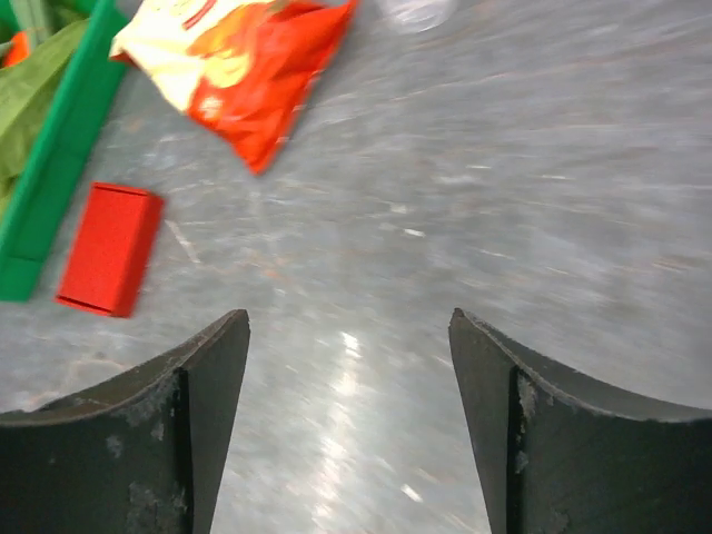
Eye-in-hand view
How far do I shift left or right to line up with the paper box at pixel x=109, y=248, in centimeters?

left by 24.0 cm

